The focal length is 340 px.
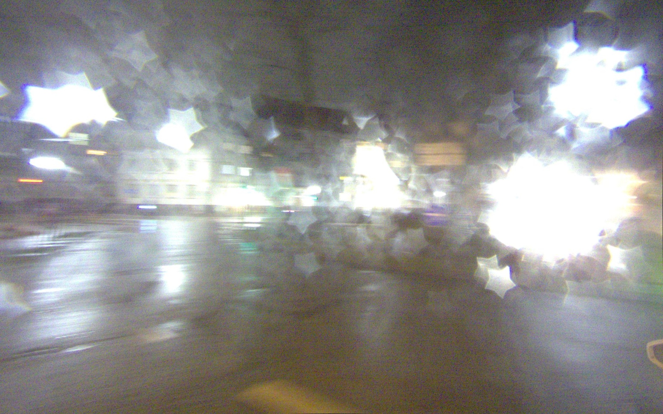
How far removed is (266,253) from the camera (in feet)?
32.9

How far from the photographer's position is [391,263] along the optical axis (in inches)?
338

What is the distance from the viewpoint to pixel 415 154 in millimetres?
8779

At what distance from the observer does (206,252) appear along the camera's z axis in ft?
32.4

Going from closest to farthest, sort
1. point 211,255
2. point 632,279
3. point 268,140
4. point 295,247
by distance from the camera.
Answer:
1. point 632,279
2. point 211,255
3. point 295,247
4. point 268,140

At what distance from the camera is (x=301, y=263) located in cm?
866

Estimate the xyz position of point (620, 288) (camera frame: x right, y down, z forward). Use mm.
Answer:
(5289, 1396, 6275)

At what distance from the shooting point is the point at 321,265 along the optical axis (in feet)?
27.7

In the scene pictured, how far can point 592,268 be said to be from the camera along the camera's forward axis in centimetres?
692

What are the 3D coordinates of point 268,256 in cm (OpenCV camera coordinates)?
(-182, 127, 945)

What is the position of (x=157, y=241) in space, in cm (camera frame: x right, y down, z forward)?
(-638, 112, 1228)

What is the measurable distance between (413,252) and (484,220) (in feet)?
8.09

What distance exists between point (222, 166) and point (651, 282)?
1752 inches

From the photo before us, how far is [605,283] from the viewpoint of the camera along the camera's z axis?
642cm

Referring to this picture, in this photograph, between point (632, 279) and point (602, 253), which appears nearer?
point (632, 279)

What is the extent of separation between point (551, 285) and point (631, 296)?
3.97 feet

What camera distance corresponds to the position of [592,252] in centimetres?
759

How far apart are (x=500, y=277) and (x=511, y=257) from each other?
881 millimetres

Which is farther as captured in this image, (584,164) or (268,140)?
(268,140)

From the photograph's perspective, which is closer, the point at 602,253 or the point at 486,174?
the point at 602,253

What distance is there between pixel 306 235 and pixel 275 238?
1.16m

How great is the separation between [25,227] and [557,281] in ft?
36.9

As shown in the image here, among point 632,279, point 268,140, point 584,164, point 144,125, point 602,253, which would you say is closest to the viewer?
point 632,279
